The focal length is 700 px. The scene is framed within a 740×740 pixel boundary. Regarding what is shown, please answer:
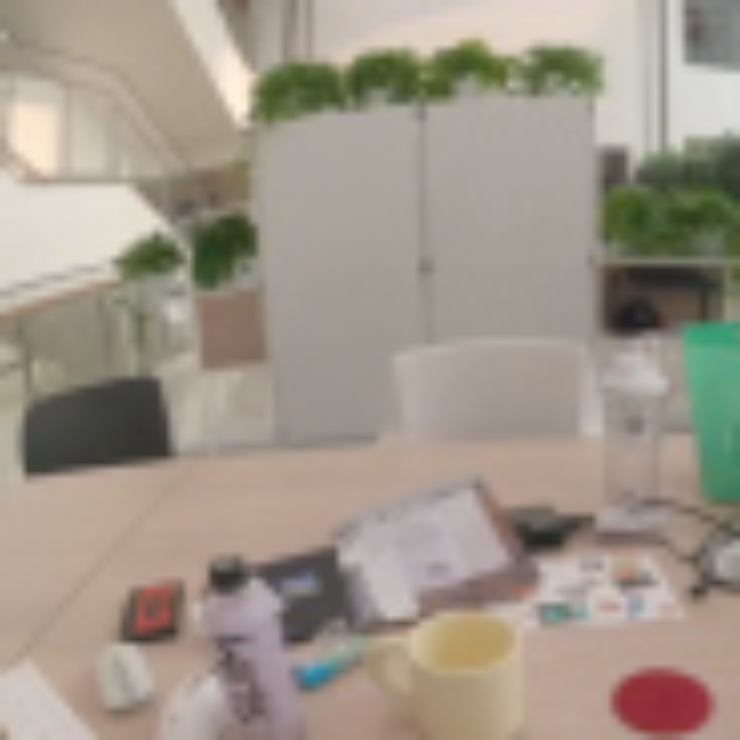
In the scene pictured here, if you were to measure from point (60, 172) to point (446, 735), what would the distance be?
5723mm

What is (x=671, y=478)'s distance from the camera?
102.2cm

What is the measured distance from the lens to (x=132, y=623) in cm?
76.8

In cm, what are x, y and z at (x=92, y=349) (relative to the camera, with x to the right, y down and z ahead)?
(-219.6, -28.7, 521.4)

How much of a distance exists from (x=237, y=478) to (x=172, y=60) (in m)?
5.911

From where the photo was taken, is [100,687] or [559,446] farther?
[559,446]

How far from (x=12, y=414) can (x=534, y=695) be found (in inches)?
193.15

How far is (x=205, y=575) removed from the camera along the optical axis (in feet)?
2.963

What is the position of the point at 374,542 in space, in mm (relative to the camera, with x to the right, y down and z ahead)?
(2, 218, 885)

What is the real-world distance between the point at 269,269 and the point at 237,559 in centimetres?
295.0

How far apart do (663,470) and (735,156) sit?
4421 mm

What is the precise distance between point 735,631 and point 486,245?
108.33 inches

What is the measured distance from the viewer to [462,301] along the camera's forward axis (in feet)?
10.763

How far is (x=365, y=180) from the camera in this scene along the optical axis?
3.239 m

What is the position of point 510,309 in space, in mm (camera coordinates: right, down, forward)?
(638, -291, 3252)

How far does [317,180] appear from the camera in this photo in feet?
10.736

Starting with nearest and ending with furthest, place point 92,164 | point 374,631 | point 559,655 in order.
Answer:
point 559,655 < point 374,631 < point 92,164

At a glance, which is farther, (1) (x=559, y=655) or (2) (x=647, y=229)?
(2) (x=647, y=229)

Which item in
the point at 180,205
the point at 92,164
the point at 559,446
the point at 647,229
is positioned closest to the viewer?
the point at 559,446

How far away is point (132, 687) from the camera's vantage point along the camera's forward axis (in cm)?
62.5

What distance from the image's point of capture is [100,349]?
5.277m

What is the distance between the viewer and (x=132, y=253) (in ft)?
11.506
